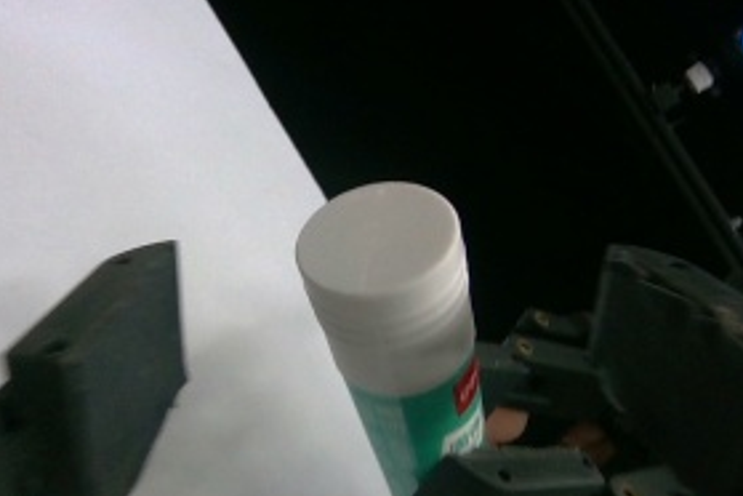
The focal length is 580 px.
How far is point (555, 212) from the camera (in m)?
1.049
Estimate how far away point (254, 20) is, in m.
1.199
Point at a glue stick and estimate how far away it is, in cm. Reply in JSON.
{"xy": [379, 246], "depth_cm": 8.6}
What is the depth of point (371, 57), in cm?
112.4
